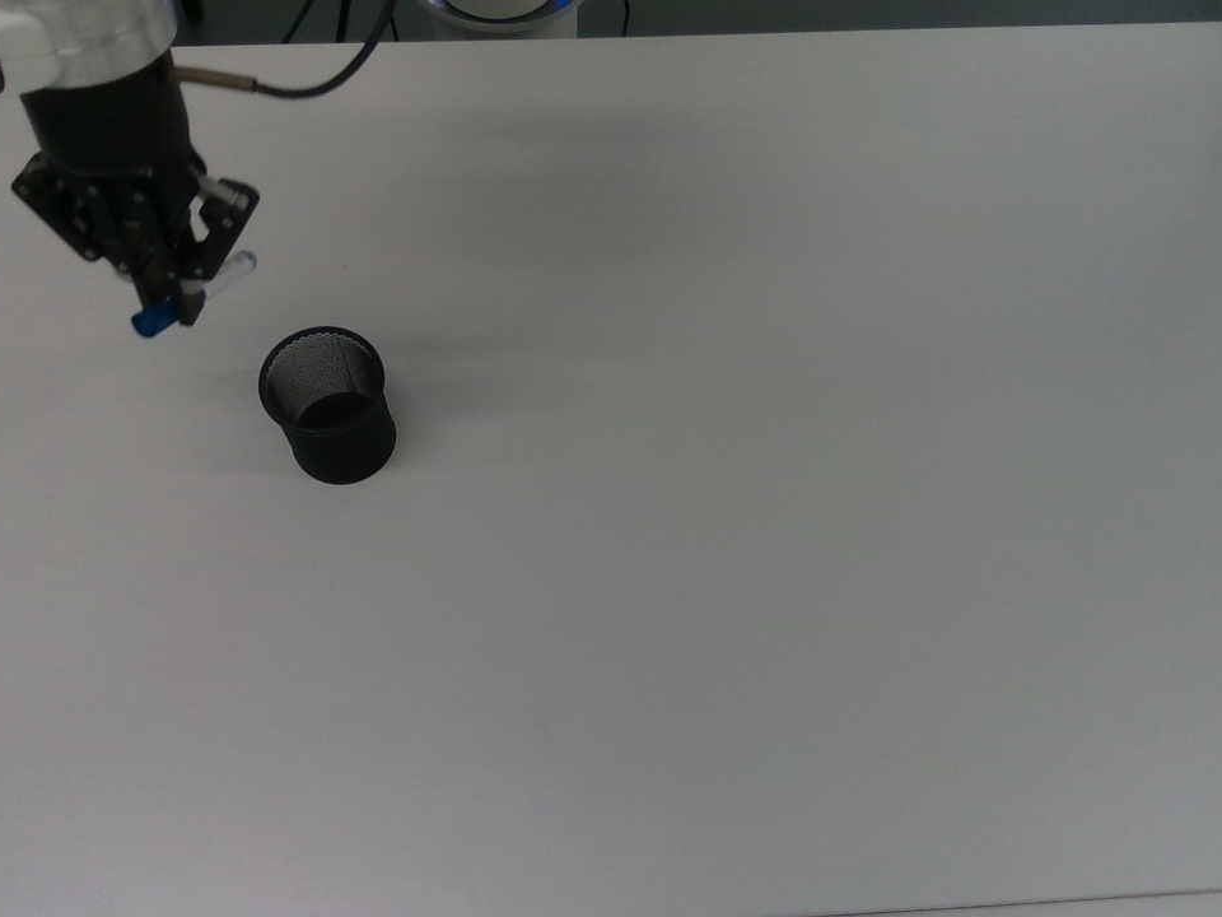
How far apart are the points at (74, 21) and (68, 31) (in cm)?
0.5
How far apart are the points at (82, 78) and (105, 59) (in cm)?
1.4
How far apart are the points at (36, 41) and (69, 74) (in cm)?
2.1
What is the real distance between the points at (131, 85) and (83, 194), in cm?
8.6
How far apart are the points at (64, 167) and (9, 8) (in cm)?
9.2
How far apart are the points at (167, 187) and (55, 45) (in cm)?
10.5
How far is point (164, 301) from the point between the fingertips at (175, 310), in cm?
0.8
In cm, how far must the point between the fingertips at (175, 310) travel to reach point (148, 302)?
2.0
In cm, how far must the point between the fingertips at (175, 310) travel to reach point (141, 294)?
2.5
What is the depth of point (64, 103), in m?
0.529
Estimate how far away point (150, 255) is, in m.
0.662
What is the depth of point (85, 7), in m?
0.490
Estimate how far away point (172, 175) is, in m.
0.587
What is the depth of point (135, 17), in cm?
50.9
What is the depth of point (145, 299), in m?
0.669
